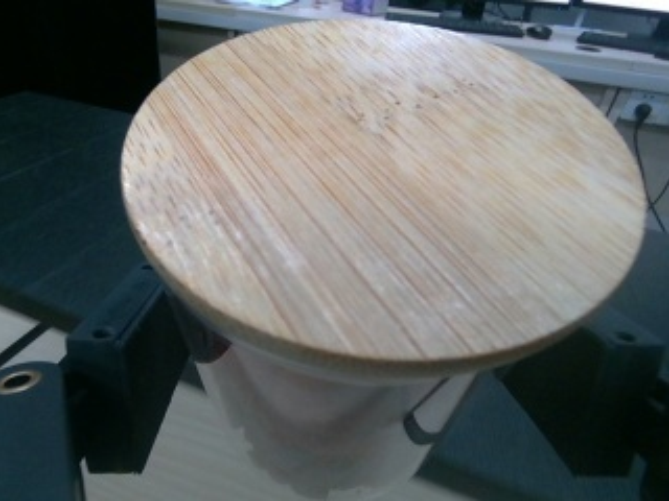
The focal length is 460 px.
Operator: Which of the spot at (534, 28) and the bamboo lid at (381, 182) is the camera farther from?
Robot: the spot at (534, 28)
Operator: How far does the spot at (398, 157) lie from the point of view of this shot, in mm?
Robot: 63 mm
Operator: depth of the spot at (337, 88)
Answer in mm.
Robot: 73 mm
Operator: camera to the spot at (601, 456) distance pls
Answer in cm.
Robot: 7.9 cm
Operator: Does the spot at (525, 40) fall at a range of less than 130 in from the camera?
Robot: yes
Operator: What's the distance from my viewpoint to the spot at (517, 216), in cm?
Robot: 5.8 cm
